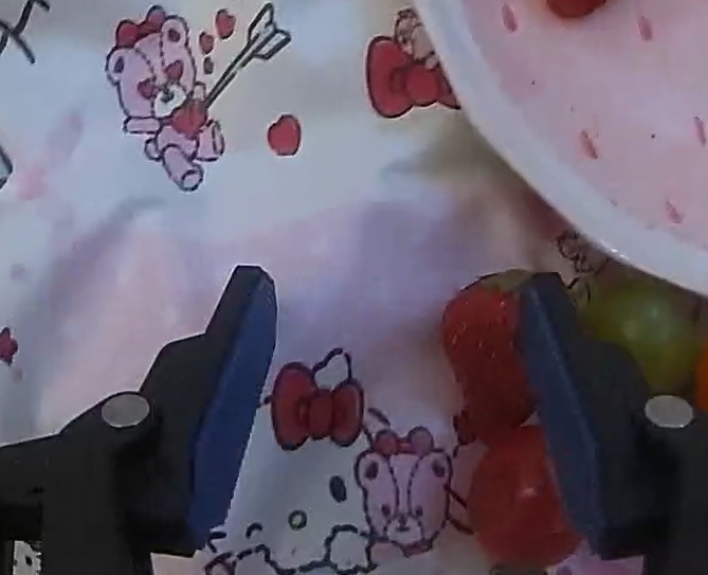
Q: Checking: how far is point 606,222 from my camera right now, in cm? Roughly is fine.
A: The camera is 14 cm from point 606,222.
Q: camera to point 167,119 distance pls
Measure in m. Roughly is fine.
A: Approximately 0.16 m.
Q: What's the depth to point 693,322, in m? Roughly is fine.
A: Depth: 0.14 m.
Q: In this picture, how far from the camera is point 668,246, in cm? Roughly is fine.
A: Roughly 14 cm.
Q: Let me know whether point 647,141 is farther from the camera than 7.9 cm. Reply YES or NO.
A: YES.
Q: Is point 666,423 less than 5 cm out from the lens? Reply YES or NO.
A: NO.
